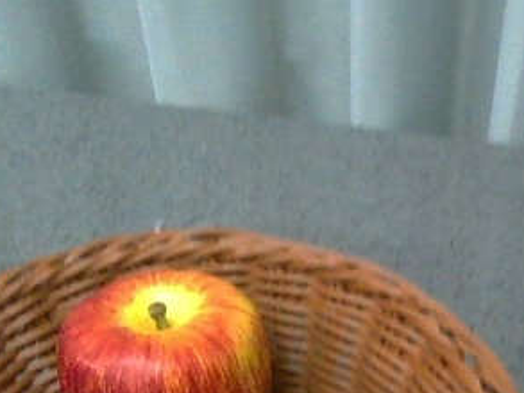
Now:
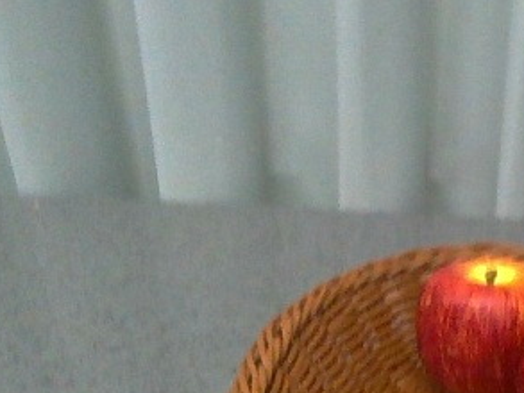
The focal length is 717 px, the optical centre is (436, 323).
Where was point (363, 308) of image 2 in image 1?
[13, 326]
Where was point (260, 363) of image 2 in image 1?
out of view
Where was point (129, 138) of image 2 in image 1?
out of view
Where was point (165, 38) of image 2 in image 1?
out of view
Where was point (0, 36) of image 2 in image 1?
out of view
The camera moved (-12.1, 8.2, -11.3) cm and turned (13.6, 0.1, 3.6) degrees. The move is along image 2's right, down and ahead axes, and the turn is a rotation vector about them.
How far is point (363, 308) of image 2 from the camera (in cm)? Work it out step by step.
Match in image 1: (13, 326)
Lens distortion: small
Without the rotation = (13, 326) rotated by (-13.6, -0.1, -3.6) degrees = (3, 528)
Shift in x = 3 - 363 = -360 px
Pixels from centre = 3 - 436 = -433 px
Depth = (focal length · move right - pixels from centre · move ahead) / shift = (717 · (-12.1) - (-433) · (-11.3)) / (-360) = (-8675.7 - 4892.9) / (-360) = -13568.6 / (-360) = 37.7 cm
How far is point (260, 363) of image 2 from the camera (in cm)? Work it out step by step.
Match in image 1: out of view, so can't triangulate
Estimated depth ≈ 30.4 cm
